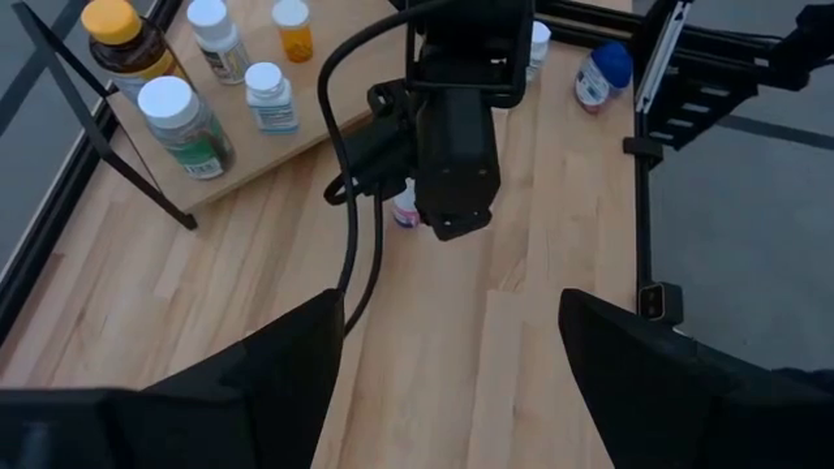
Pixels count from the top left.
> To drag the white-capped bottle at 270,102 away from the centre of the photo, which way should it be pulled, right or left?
left
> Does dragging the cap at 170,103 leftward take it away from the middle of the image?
yes
